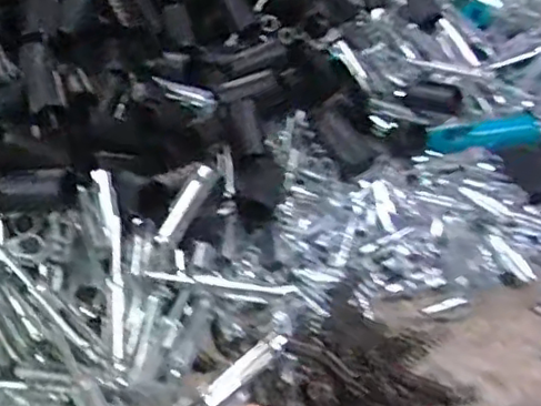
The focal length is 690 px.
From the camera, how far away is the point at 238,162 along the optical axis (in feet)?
2.223

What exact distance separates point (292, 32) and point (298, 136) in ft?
0.548

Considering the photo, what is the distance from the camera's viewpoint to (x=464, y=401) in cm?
51.3

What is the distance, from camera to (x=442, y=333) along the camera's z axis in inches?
22.66

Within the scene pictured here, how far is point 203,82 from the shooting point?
74.3cm

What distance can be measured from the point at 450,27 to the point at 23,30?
539mm

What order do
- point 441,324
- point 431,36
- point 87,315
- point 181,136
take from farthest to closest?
1. point 431,36
2. point 181,136
3. point 441,324
4. point 87,315

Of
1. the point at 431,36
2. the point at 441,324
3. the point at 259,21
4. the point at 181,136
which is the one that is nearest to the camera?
the point at 441,324

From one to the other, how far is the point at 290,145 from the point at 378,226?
13.8cm

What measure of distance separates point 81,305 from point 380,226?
27.8 centimetres

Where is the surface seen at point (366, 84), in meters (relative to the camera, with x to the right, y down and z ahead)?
(0.113, -0.141, 0.820)

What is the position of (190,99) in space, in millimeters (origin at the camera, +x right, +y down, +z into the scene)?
(-86, -111, 731)

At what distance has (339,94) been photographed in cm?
72.3

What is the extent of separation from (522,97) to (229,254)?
45.3 centimetres

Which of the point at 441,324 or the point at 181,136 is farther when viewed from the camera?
the point at 181,136

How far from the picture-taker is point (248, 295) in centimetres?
57.8

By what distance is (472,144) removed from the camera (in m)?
0.769

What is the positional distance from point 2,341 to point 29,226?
109mm

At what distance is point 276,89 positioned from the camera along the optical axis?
0.707 metres

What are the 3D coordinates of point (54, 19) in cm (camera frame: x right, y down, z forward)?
(-23.5, -20.0, 73.6)

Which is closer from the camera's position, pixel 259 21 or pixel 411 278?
pixel 411 278

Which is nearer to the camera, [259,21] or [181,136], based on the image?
[181,136]

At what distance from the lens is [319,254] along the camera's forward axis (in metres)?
0.614
